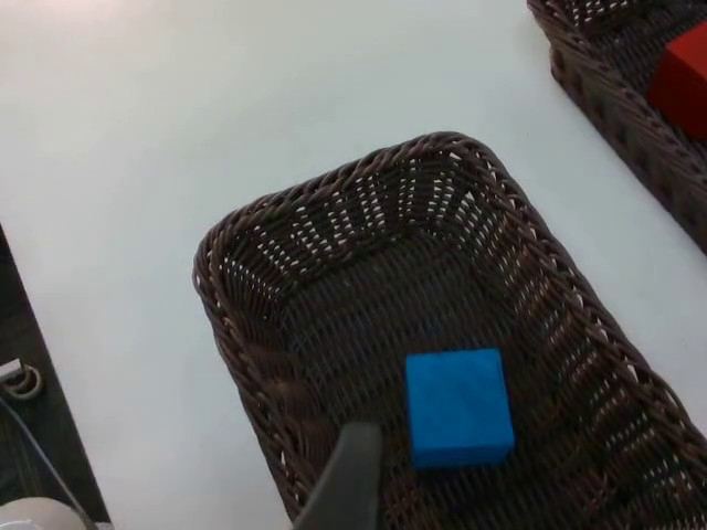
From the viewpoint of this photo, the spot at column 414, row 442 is 0.33 m away.
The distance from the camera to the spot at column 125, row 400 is 0.41 m.
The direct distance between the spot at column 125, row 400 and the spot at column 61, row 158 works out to 0.20 m.
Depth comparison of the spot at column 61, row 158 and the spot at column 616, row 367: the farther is the spot at column 61, row 158.
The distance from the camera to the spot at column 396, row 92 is 0.51 m.
